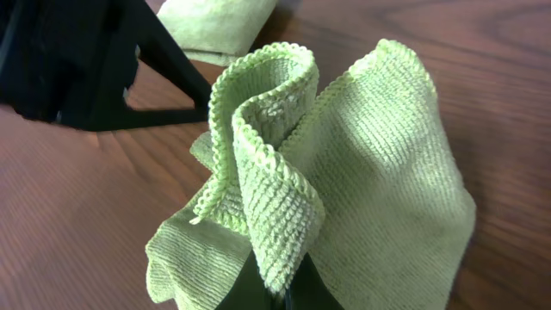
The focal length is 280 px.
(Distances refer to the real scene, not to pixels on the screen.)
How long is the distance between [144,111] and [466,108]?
20.6 centimetres

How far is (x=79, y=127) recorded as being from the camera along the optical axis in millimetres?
112

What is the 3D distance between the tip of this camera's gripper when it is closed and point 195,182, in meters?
0.156

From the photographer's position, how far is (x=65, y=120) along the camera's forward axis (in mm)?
107

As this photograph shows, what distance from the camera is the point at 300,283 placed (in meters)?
0.065

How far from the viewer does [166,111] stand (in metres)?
0.149

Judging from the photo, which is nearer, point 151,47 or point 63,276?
point 151,47

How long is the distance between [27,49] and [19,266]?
0.866 feet

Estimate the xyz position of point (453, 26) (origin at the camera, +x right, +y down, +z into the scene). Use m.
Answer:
(0.152, -0.108, 0.233)

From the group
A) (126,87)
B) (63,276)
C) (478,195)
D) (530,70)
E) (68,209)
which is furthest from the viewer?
(68,209)

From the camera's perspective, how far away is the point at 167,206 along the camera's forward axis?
232 mm

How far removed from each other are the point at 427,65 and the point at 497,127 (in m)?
0.071

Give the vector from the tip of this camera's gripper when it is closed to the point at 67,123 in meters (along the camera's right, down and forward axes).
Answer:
(-0.080, -0.047, 0.014)

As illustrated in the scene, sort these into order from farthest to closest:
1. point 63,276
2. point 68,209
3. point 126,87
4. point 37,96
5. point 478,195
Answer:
point 68,209, point 63,276, point 478,195, point 126,87, point 37,96

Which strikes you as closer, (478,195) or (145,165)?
(478,195)

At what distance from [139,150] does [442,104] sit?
26.9 centimetres

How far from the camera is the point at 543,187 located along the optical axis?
0.509ft

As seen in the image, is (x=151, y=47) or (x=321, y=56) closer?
(x=151, y=47)

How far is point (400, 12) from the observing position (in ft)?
0.857

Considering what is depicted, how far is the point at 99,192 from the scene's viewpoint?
0.265 meters

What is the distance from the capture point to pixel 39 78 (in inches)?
3.35

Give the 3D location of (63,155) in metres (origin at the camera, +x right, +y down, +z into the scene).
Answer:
(-0.238, 0.002, 0.314)

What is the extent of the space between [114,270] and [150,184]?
0.242 feet

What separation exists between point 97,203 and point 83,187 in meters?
0.034

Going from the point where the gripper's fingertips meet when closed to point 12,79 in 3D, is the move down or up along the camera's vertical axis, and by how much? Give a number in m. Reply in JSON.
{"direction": "up", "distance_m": 0.056}

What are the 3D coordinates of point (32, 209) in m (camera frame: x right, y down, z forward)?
(-0.247, 0.057, 0.283)

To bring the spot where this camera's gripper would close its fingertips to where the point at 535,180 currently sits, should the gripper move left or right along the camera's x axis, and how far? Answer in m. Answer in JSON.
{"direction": "right", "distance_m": 0.150}
